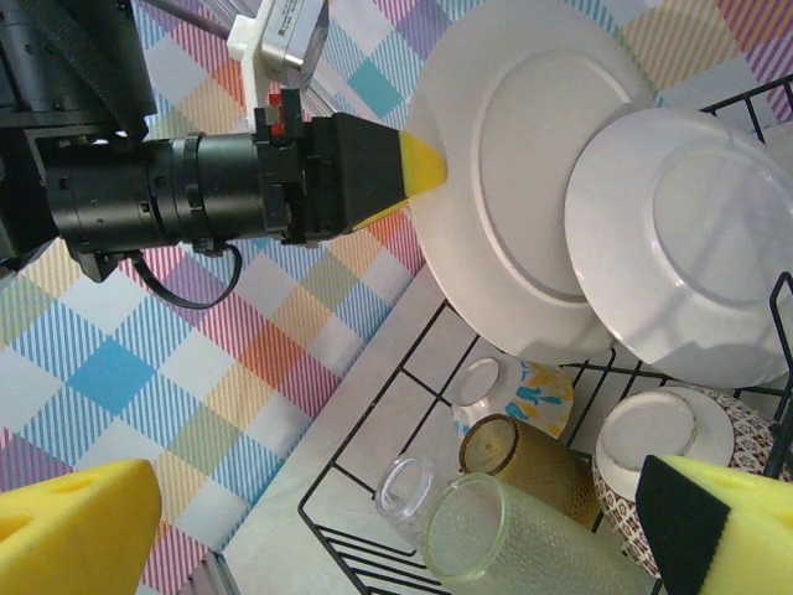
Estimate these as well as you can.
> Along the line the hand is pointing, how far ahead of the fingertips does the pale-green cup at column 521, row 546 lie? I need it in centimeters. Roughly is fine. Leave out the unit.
9
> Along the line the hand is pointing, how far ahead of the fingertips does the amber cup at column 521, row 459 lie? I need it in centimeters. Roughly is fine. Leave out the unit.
16
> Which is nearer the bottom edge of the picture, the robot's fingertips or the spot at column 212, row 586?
the spot at column 212, row 586
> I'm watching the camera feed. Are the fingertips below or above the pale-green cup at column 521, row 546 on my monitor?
above
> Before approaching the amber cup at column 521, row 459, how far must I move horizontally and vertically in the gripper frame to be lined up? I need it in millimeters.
right 80 / down 154
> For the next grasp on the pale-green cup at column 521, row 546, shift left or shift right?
right
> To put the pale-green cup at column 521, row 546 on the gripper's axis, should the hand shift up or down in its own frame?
down
